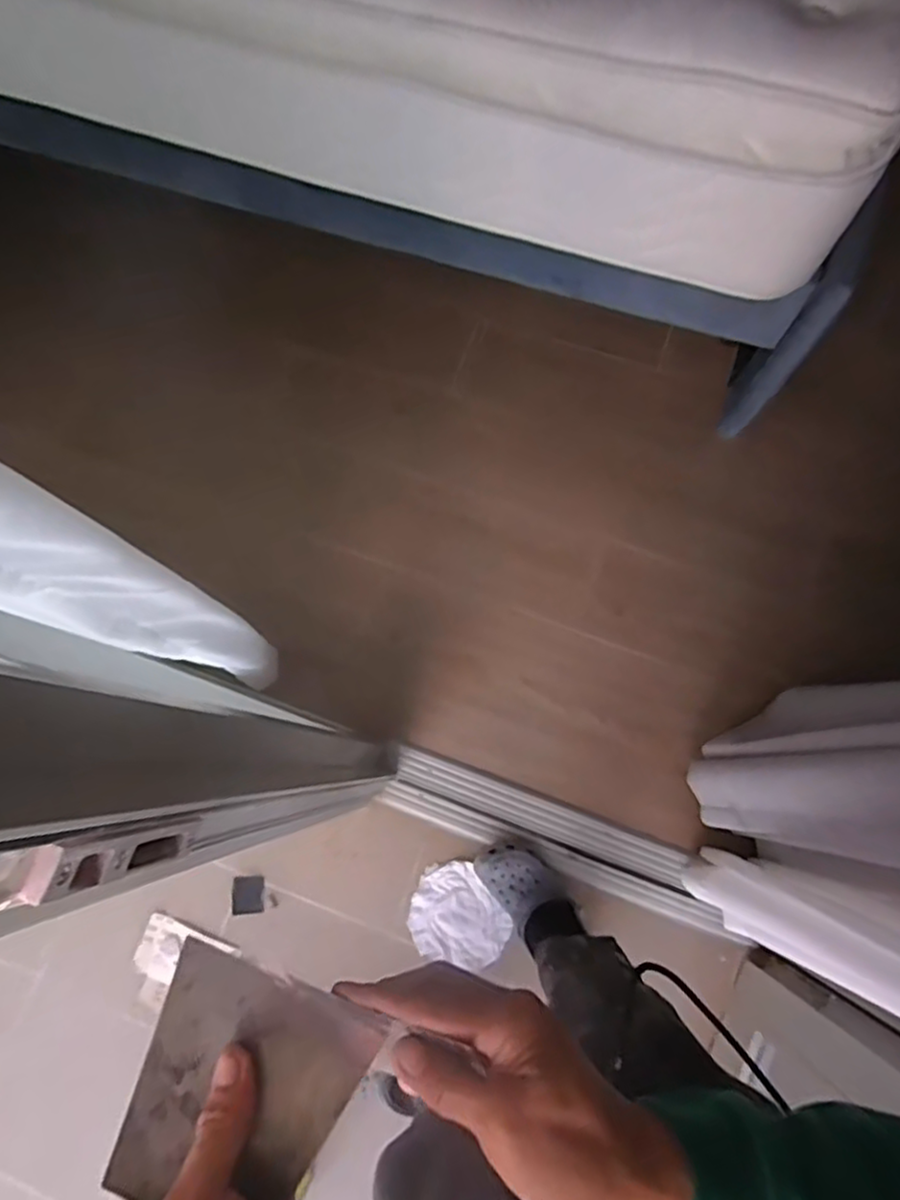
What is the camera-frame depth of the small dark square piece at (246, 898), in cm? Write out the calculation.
Opposite edges: (248, 875), (248, 915)
True size across the view ≈ 7.5 cm
Apparent size = 915 − 875 = 40 px
Focal length ≈ 680 px
Depth = focal length × true size ÷ apparent size = 680 × 7.5 ÷ 40 = 127.5 cm
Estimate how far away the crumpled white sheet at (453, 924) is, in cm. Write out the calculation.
Opposite edges: (462, 859), (462, 969)
True size across the view ≈ 20.3 cm
Apparent size = 969 − 859 = 110 px
Depth = focal length × true size ÷ apparent size = 680 × 20.3 ÷ 110 = 125.5 cm
